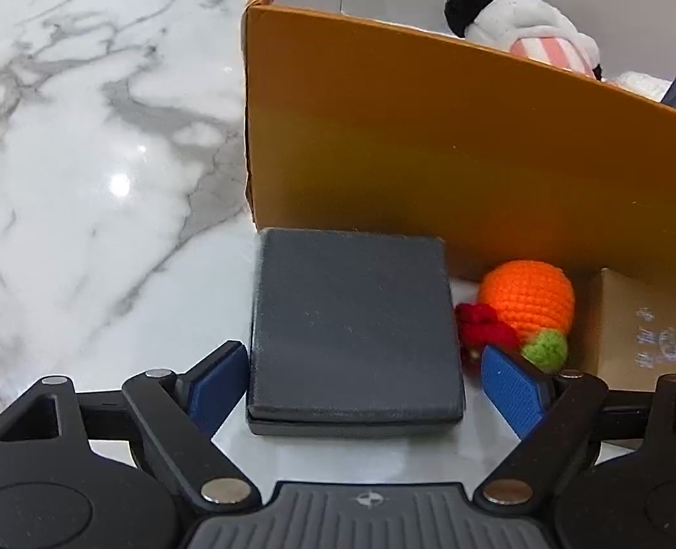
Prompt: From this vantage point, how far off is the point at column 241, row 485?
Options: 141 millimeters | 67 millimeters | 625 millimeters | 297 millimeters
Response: 67 millimeters

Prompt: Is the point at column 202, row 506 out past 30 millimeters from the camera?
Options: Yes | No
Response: Yes

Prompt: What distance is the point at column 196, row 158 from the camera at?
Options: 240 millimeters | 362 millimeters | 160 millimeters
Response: 240 millimeters

